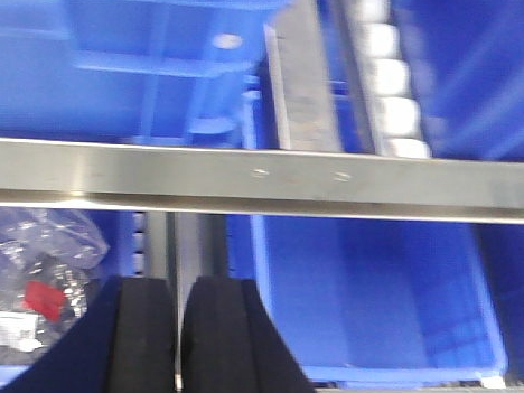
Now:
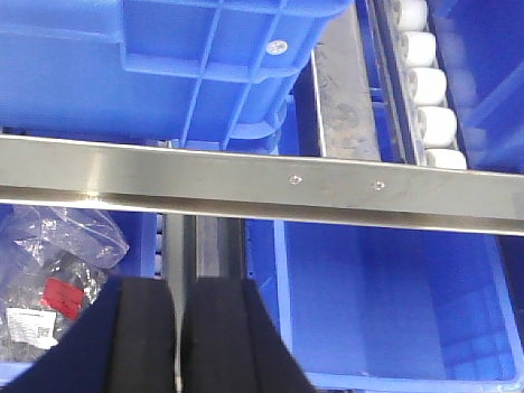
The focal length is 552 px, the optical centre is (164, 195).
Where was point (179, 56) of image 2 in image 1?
[133, 52]
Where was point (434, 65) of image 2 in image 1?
[398, 56]
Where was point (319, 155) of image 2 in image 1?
[282, 147]
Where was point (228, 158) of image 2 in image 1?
[192, 153]
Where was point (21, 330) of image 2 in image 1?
[3, 334]
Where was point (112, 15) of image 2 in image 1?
[55, 12]
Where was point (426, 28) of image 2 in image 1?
[388, 20]
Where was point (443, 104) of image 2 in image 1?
[406, 95]
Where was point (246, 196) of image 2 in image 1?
[213, 191]
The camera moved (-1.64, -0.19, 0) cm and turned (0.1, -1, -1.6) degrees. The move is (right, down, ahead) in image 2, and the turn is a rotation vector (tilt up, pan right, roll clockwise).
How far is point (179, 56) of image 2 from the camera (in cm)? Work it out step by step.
Same point in image 1: (133, 52)
Lens distortion: small
With the camera's turn undone = (133, 52) rotated by (-0.1, 1, 1.6) degrees = (147, 52)
Parallax in x = 147 − 179 = -32 px
Pixels from centre = 147 − 164 = -17 px
Depth = (focal length × move right − pixels from centre × move ahead) / parallax = (552 × (-1.64) − (-17) × 0) / (-32) = (-905.28 − 0) / (-32) = -905.28 / (-32) = 28.3 cm
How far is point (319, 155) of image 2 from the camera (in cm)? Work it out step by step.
Same point in image 1: (282, 147)
Lens distortion: small
With the camera's turn undone = (282, 147) rotated by (-0.1, 1, 1.6) degrees = (293, 151)
Parallax in x = 293 − 319 = -26 px
Pixels from centre = 293 − 164 = 129 px
Depth = (focal length × move right − pixels from centre × move ahead) / parallax = (552 × (-1.64) − 129 × 0) / (-26) = (-905.28 − 0) / (-26) = -905.28 / (-26) = 34.8 cm
